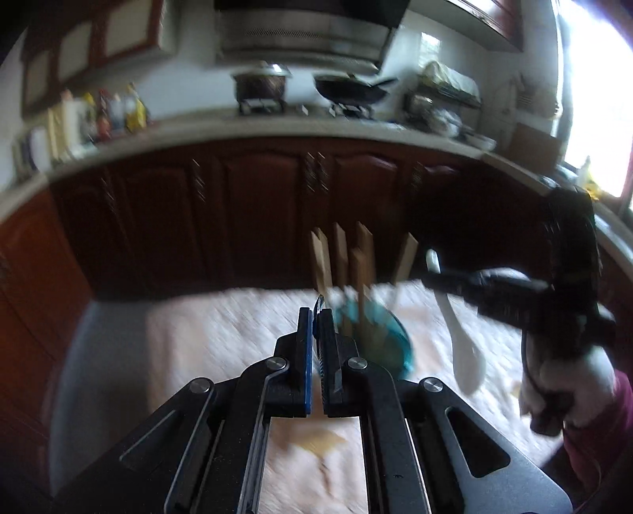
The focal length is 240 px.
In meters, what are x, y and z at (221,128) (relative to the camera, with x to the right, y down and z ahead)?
(-0.288, -0.414, 0.657)

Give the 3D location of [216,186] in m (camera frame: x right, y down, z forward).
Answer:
(-0.340, -0.258, 0.788)

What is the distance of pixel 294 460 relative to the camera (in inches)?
9.28

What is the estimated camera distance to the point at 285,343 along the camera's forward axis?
0.096 m

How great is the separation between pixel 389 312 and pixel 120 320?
1258 millimetres

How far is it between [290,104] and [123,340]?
146.6 centimetres

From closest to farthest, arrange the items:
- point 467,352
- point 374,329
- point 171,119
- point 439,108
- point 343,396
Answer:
point 343,396
point 467,352
point 374,329
point 171,119
point 439,108

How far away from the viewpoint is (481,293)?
13.6 cm

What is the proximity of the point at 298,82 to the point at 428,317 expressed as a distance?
126.1 cm

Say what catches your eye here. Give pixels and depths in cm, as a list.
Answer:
- quilted cloth (222,339): 34.5 cm

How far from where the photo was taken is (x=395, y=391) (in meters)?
0.064

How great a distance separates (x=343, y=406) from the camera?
6.6 centimetres

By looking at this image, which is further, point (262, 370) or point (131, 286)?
point (131, 286)

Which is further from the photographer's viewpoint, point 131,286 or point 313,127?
point 131,286

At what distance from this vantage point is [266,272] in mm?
1068

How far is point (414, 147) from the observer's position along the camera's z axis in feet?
2.729

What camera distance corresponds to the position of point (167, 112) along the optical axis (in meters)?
0.980

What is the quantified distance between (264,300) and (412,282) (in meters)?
0.281
